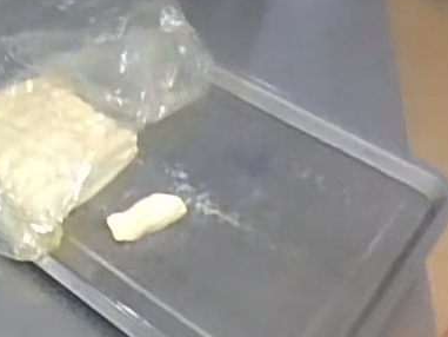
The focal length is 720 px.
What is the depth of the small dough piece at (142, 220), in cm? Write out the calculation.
Edges: (111, 233), (183, 200)
True span ~ 7.4 cm
Apparent span = sqrt((183 - 111)**2 + (233 - 200)**2) = 79 px
Depth = focal length * true span / apparent span = 720 * 7.4 / 79 = 67.4 cm
